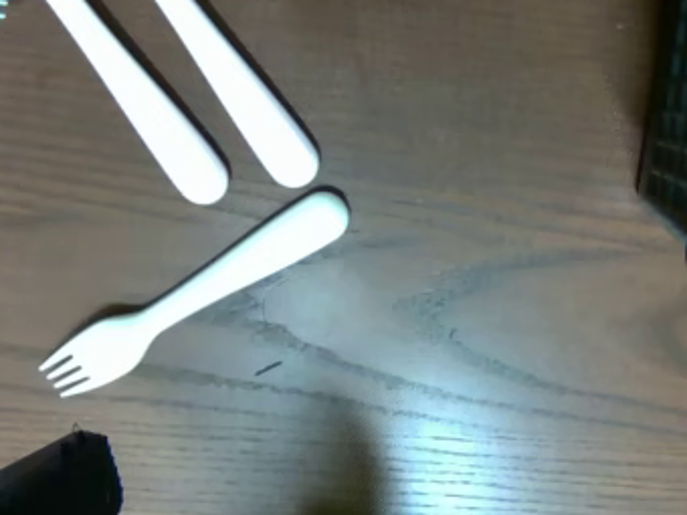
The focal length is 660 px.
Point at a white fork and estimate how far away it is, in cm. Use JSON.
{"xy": [106, 350], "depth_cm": 29.6}
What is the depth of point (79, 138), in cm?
27.8
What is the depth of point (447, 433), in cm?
32.0
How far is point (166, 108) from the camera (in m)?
0.274
